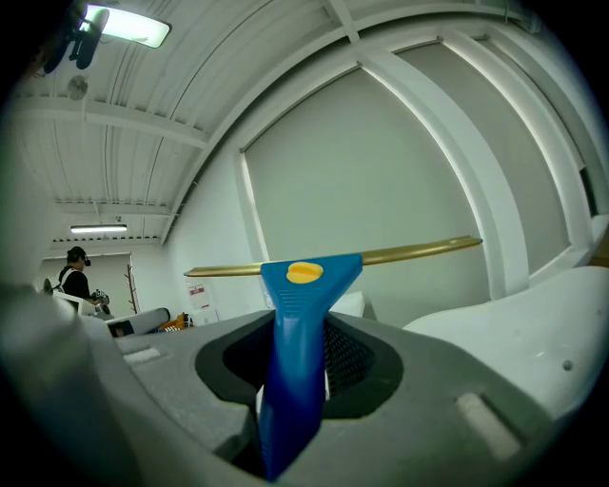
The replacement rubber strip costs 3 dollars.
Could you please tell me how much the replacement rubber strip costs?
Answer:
3 dollars
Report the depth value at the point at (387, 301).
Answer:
0.808 metres.
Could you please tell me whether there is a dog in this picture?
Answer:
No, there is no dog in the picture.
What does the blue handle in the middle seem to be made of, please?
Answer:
Smooth plastic
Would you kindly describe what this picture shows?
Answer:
A blue-handled squeegee with a yellow button is held up in front of the camera in a bright room with white walls, covered windows and a person in the background.
